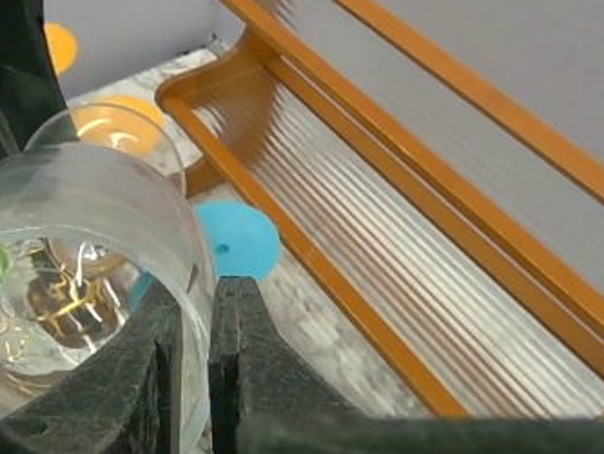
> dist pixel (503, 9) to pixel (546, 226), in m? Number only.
0.206
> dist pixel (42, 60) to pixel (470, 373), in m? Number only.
0.519
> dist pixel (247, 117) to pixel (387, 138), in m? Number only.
0.337
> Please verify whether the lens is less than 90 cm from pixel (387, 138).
Yes.
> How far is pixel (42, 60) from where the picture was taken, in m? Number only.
0.322
